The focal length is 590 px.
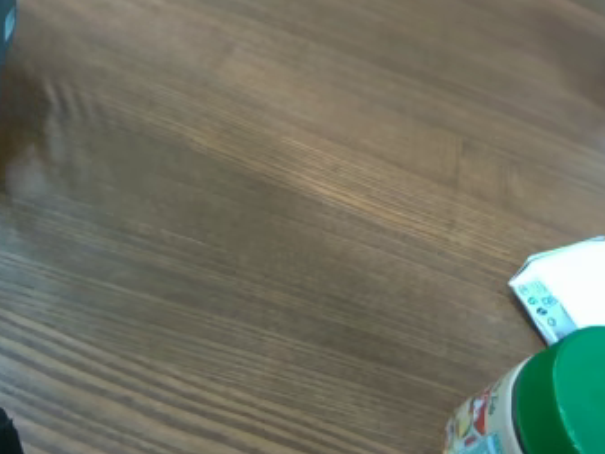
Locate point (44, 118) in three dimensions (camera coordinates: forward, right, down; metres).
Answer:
(0.304, -0.132, -0.056)

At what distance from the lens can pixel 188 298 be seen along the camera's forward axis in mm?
268

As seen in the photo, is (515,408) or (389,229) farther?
(389,229)

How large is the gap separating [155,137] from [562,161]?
28.2cm

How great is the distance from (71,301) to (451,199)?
222 mm

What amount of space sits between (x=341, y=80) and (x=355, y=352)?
0.197m

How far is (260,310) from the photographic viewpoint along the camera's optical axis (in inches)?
10.78

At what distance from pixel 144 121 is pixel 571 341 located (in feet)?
0.780

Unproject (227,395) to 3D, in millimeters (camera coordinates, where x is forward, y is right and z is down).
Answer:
(246, -31, 71)

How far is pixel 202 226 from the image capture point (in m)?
0.292

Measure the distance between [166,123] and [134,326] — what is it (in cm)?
12.4

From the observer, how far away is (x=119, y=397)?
0.233 metres

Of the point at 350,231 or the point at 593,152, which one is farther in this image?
the point at 593,152

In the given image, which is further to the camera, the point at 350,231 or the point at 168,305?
the point at 350,231

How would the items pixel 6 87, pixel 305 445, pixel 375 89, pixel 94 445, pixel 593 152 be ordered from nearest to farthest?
1. pixel 94 445
2. pixel 305 445
3. pixel 6 87
4. pixel 375 89
5. pixel 593 152

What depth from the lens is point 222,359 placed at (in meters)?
0.254

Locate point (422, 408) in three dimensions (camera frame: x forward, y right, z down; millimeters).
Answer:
(268, 56, 84)

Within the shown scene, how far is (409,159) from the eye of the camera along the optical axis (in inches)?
14.43

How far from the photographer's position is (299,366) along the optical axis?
26.3cm

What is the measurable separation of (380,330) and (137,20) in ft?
0.799

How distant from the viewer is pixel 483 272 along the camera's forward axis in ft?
1.075

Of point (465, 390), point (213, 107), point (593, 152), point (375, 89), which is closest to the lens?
point (465, 390)

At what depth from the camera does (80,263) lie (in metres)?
0.262
